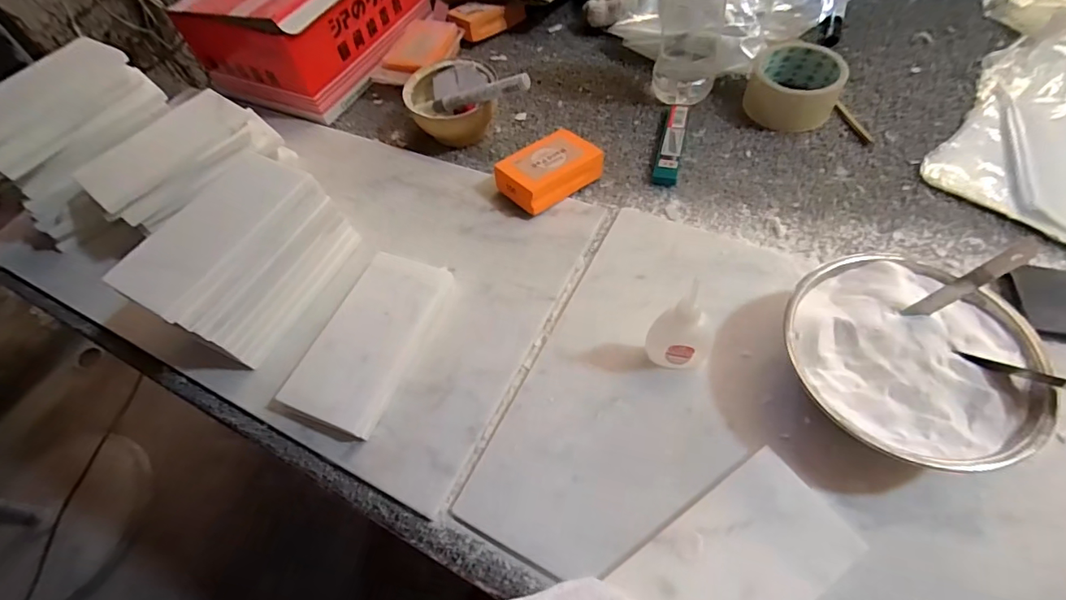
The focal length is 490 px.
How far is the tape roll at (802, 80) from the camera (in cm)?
51.6
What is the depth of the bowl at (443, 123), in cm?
54.1
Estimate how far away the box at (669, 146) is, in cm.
51.1
